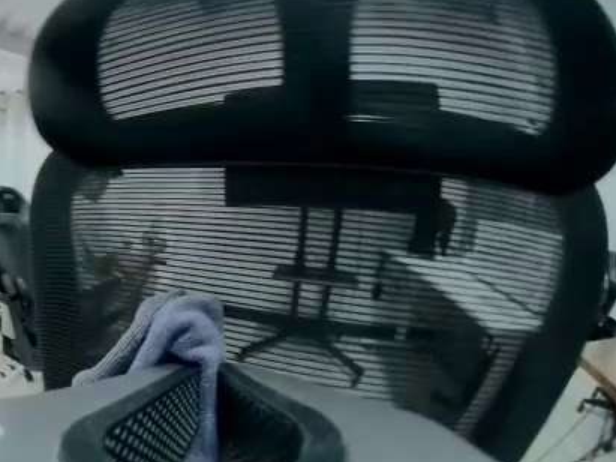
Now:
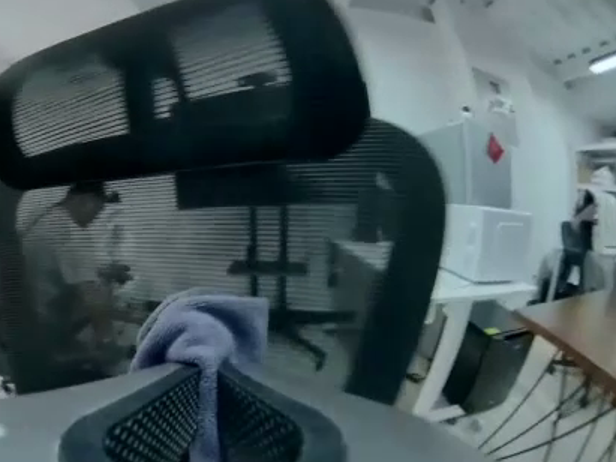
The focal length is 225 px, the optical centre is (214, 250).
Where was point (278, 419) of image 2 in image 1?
on the gripper
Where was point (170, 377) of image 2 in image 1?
on the gripper
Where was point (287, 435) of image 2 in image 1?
on the gripper
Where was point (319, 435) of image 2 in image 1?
on the gripper
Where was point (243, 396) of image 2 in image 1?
on the gripper
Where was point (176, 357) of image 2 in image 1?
on the gripper
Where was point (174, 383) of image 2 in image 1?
on the gripper
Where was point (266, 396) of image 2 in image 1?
on the gripper
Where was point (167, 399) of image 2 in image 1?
on the gripper
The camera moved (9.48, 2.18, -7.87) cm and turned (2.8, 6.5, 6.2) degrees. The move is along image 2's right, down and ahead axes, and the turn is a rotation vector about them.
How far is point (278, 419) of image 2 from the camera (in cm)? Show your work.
Match in image 1: it moves with the camera, so can't triangulate
Depth by eye ≈ 6.4 cm
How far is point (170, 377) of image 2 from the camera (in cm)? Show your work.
Match in image 1: it moves with the camera, so can't triangulate
Depth by eye ≈ 8.7 cm
